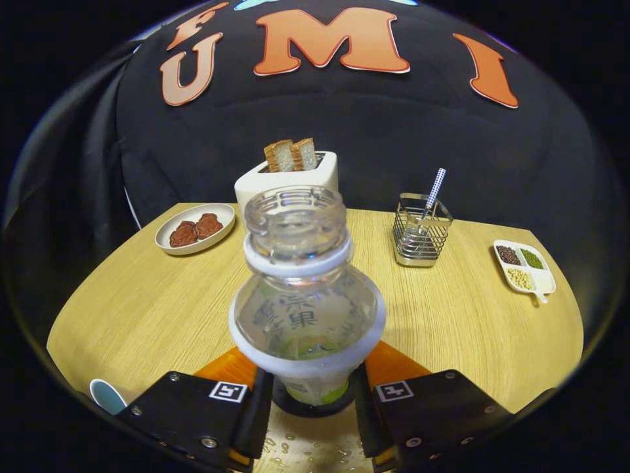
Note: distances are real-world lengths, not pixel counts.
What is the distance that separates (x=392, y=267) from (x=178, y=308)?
33.4cm

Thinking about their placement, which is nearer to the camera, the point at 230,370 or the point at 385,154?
the point at 230,370

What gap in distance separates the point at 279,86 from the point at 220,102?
0.175 metres

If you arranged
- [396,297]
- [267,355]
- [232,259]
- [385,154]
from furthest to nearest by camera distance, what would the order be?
1. [385,154]
2. [232,259]
3. [396,297]
4. [267,355]

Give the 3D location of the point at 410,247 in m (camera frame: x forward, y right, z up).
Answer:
(0.307, 0.146, -0.019)

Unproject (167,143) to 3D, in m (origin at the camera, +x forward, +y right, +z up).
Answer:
(0.541, -0.501, 0.372)

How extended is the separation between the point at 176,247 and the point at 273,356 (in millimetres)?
397

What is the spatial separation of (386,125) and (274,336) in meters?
0.457

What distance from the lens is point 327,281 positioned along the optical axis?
2.84 inches

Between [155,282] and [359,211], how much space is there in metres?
0.460

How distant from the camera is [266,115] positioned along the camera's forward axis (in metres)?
0.424

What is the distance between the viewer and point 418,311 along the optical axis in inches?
9.40

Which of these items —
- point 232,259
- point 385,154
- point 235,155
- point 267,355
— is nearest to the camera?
point 267,355

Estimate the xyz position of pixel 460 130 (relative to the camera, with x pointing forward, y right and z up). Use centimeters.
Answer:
(32.1, 30.4, 26.1)

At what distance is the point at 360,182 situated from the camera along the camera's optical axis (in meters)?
0.468

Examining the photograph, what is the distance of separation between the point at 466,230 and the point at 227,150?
642 mm

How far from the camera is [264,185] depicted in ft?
0.716

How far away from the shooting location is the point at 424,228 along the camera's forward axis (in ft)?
0.944

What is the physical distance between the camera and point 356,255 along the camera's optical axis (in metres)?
0.350

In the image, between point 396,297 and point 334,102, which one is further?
point 334,102

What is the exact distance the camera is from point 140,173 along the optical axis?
0.637m

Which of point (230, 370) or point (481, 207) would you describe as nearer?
point (230, 370)

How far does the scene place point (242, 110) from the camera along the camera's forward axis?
1.402 feet
